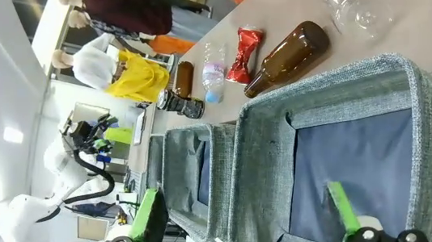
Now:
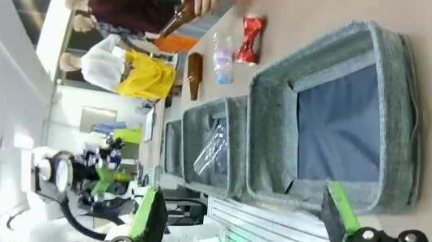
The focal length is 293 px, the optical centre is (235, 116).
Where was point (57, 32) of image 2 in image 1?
[55, 26]
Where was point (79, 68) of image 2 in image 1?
[71, 66]
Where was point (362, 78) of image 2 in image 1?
[380, 124]
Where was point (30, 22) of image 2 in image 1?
[28, 14]
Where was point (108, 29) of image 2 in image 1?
[101, 27]
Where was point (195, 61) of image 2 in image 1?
[185, 71]
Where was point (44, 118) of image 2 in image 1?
[36, 113]
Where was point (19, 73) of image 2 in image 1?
[12, 66]
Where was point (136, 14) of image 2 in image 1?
[131, 14]
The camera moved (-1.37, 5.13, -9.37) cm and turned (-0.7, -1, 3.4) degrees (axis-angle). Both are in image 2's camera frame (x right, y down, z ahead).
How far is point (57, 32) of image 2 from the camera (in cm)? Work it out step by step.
Match in image 1: (55, 26)
Lens distortion: too large to triangulate
Depth by eye ≈ 485.9 cm
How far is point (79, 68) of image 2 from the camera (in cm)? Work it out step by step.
Match in image 1: (71, 66)
Lens distortion: too large to triangulate
Depth by eye ≈ 239.0 cm
